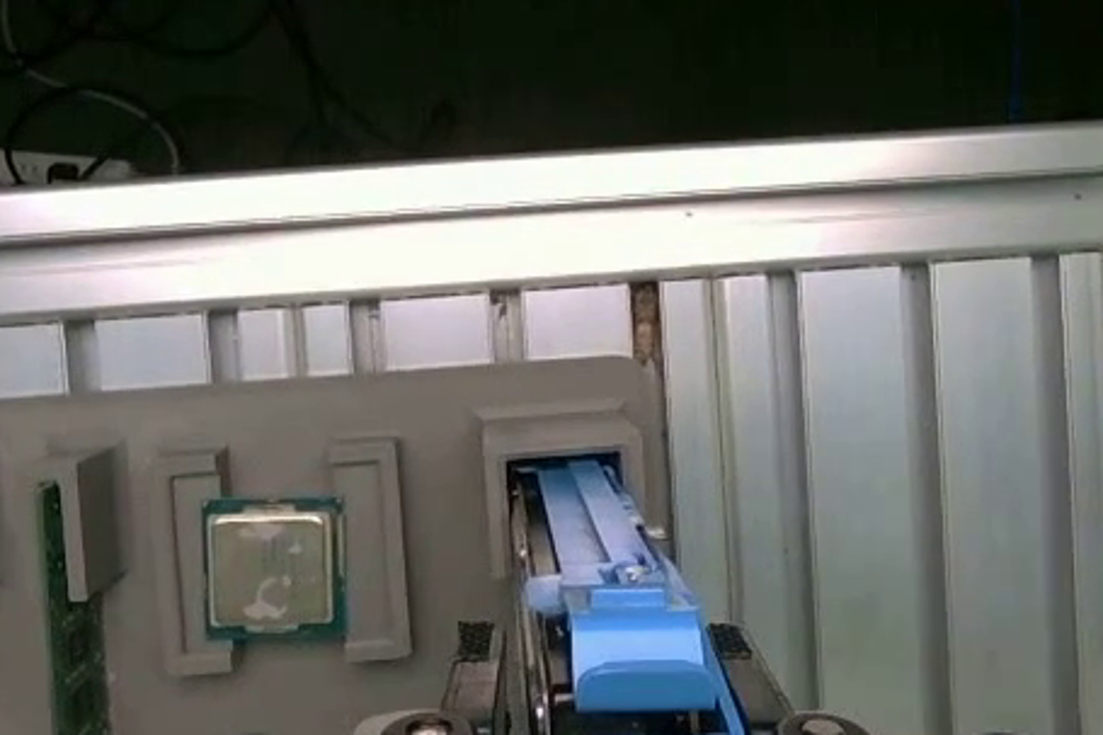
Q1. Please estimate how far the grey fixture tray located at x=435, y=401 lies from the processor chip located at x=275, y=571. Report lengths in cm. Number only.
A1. 6.1

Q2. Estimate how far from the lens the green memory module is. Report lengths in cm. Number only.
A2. 24.3

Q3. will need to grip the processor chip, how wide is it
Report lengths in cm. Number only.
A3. 3.5

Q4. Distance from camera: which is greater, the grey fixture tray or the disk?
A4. grey fixture tray

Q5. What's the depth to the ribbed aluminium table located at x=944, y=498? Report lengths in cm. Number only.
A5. 28.2

